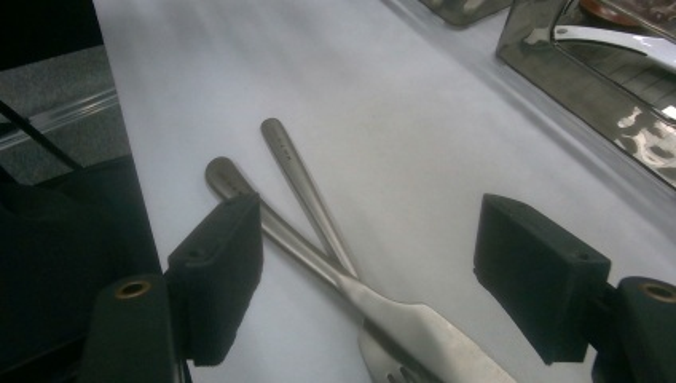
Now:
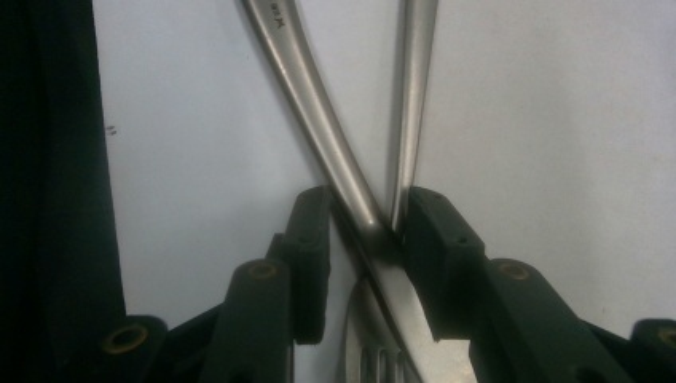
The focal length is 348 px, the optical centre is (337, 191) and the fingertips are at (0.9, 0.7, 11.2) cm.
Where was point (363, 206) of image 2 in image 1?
[335, 272]
